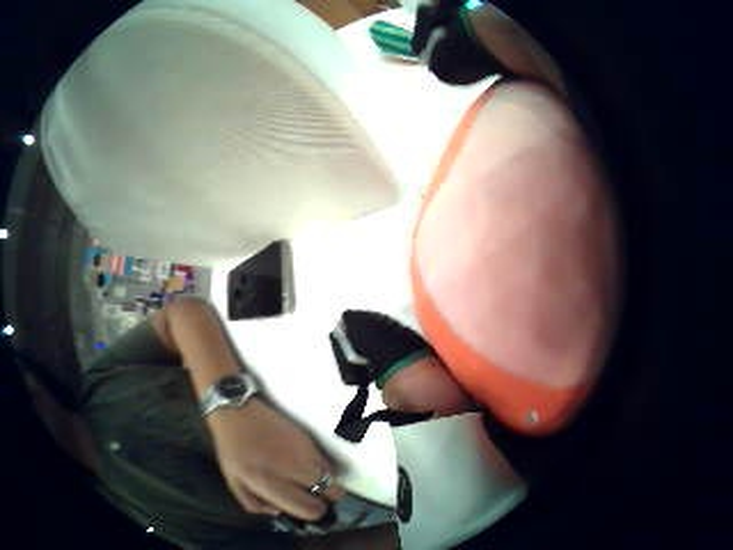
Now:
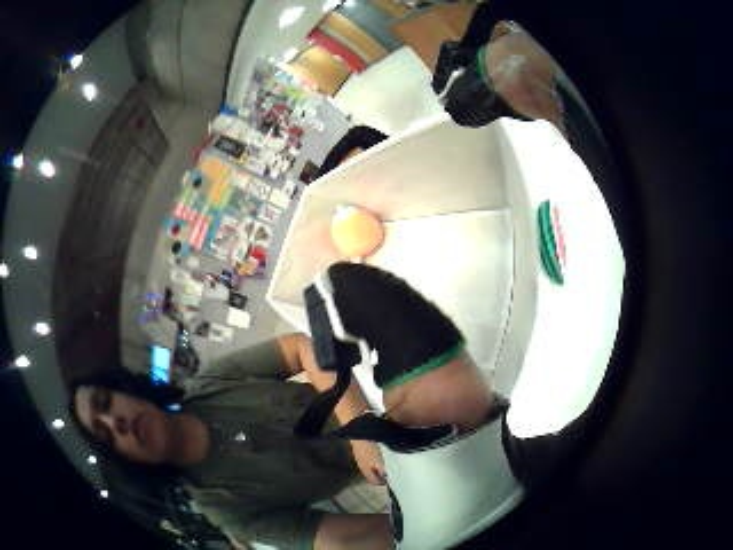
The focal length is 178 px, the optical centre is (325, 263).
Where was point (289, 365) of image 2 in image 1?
[167, 339]
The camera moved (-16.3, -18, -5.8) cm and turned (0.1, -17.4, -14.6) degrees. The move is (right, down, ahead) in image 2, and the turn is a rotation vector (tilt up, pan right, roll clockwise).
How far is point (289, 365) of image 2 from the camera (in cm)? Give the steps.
Same point in image 1: (167, 339)
Lens distortion: too large to triangulate
Depth ≈ 40.7 cm
